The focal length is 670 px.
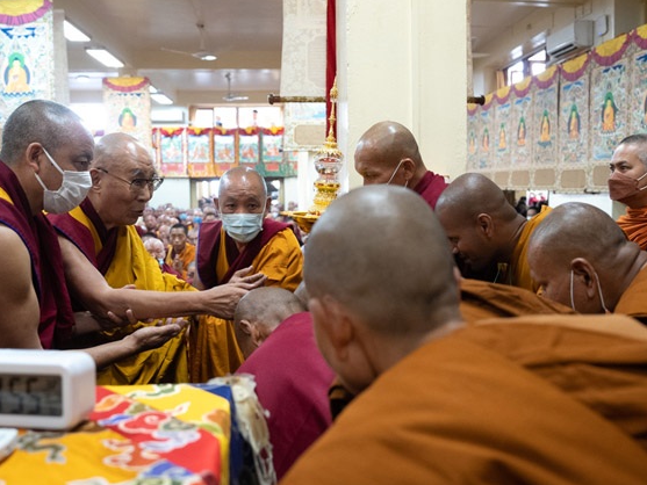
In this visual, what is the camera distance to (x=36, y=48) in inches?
303

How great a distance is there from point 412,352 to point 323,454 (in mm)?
277

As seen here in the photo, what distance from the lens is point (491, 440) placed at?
0.87 meters

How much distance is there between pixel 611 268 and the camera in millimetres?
2015

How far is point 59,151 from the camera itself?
2.35 meters

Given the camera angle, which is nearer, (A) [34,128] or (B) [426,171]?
(A) [34,128]

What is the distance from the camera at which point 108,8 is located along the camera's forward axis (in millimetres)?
10495

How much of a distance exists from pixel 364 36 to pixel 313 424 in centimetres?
237

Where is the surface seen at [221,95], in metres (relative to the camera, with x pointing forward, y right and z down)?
(19.47, -2.92, -4.22)

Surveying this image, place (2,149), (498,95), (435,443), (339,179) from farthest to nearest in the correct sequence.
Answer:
(498,95) > (339,179) > (2,149) > (435,443)

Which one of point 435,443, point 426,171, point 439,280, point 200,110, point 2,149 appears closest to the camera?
point 435,443

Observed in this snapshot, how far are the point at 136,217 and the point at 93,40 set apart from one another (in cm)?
898

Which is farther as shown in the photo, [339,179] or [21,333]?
[339,179]

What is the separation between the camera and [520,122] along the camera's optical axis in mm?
10302

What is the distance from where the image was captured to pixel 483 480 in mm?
840

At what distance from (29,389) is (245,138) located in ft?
55.8

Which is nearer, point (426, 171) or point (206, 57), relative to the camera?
point (426, 171)

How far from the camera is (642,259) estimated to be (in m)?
2.07

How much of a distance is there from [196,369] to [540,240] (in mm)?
1875

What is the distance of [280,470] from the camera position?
176 centimetres

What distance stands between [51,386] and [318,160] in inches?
95.7

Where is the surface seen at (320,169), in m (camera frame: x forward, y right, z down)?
(3.36, -0.02, -0.36)

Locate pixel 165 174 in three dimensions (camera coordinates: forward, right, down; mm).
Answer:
(17929, -4141, -1787)
